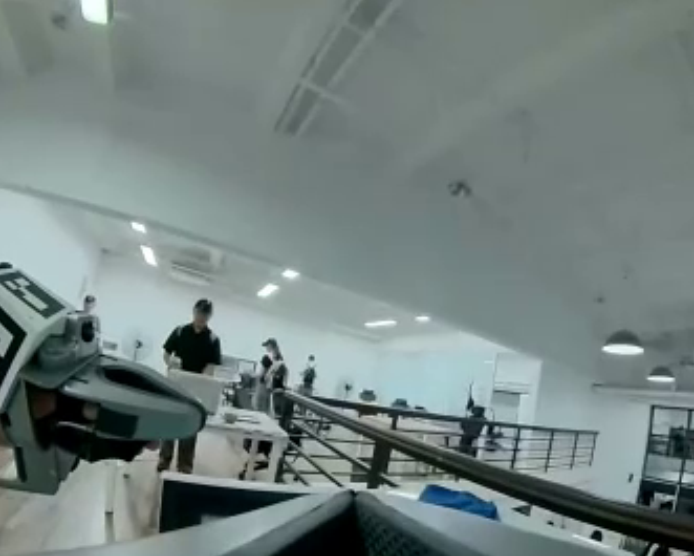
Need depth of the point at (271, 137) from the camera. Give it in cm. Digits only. 309.3
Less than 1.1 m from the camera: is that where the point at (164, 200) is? no
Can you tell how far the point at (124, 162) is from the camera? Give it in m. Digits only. 2.630
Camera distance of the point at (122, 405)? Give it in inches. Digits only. 7.0
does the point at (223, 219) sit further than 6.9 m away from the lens no
